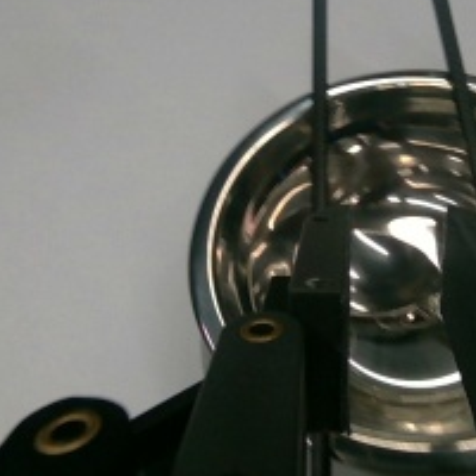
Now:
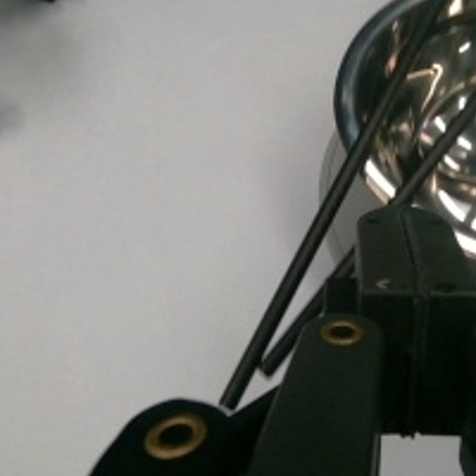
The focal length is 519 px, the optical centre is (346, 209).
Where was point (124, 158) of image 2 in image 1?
out of view
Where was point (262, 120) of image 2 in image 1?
[137, 253]
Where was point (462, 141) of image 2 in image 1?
[348, 267]
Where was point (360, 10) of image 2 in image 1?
[241, 111]
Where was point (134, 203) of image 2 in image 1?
out of view
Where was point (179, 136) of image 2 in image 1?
[43, 284]
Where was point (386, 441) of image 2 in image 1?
out of view
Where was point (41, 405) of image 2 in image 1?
out of view
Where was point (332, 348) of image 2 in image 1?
on the gripper
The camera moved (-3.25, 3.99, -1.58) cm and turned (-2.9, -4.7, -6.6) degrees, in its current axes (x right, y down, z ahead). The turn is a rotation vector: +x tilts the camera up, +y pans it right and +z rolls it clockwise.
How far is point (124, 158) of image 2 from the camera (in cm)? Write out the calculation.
Match in image 1: out of view, so can't triangulate
Depth by eye ~ 23.6 cm
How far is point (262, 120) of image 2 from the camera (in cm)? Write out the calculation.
Match in image 1: (137, 253)
Lens distortion: small
Corrected for the turn = (137, 253) rotated by (2.9, 4.7, 6.6) degrees = (183, 205)
Shift in y = 205 - 120 = 85 px
Pixels from centre = 205 - 209 = -4 px
Depth = (focal length * move down - pixels from centre * move ahead) / shift = (519 * 3.99 - (-4) * (-1.58)) / 85 = (2070.81 - 6.32) / 85 = 2064.49 / 85 = 24.3 cm
